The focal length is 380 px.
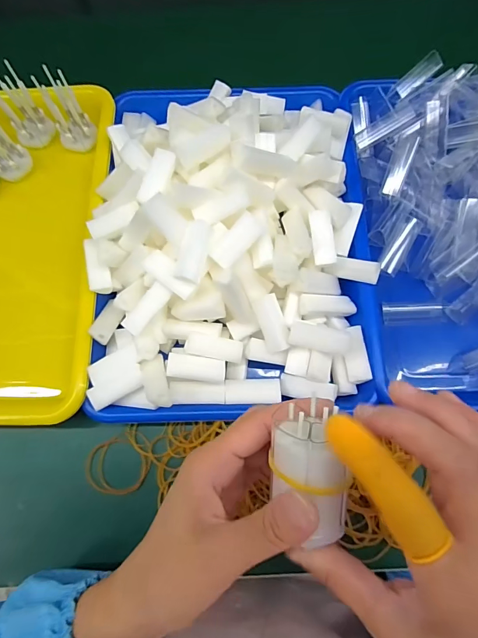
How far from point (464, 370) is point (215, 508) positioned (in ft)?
0.838

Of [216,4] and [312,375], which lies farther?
[216,4]

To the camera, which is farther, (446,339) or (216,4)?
(216,4)

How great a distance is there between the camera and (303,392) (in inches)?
12.10

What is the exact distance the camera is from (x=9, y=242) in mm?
442

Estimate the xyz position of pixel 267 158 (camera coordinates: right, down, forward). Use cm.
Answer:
(2.3, -13.3, 30.9)

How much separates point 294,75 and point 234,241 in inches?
73.63

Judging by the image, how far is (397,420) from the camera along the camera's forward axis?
0.167 m

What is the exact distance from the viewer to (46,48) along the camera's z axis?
5.094 ft

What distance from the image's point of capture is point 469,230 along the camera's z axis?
1.106 feet

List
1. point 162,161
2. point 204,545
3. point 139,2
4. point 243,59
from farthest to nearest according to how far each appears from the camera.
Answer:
1. point 243,59
2. point 139,2
3. point 162,161
4. point 204,545

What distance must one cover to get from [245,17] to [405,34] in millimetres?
688

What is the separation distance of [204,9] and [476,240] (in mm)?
1911

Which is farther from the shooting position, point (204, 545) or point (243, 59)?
point (243, 59)

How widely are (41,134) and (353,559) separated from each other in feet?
1.485

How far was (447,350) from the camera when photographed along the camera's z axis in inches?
13.11

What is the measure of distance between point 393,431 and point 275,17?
202.0 centimetres

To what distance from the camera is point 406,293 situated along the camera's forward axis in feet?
1.174

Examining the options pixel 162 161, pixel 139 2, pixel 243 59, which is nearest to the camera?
pixel 162 161

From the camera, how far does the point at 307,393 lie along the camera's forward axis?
0.307 metres

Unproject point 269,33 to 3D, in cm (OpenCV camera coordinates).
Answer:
(13.7, -129.4, 168.9)

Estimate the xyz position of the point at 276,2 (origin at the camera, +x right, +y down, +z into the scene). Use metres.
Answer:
(0.162, -1.360, 1.599)

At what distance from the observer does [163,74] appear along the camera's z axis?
1.791 metres
